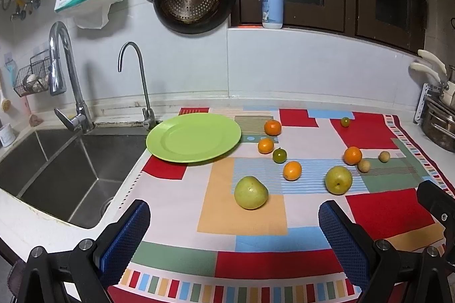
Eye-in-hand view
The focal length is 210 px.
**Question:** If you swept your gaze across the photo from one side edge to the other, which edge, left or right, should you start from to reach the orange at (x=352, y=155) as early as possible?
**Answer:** right

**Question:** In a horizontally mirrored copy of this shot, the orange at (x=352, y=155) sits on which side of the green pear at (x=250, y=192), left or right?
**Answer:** left

